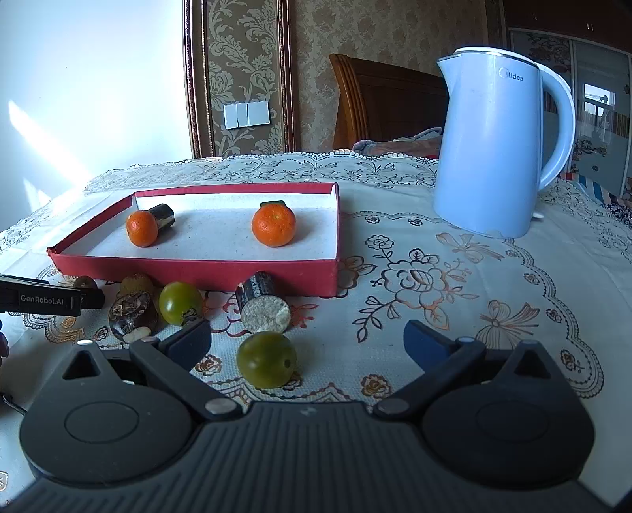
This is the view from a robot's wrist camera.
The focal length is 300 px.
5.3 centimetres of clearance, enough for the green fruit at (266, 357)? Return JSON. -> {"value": true}
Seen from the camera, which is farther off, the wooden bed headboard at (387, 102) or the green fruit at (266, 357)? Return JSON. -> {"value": "wooden bed headboard"}
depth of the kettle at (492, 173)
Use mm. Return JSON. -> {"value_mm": 287}
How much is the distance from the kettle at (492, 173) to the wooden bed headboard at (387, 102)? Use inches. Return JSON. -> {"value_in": 45.2}
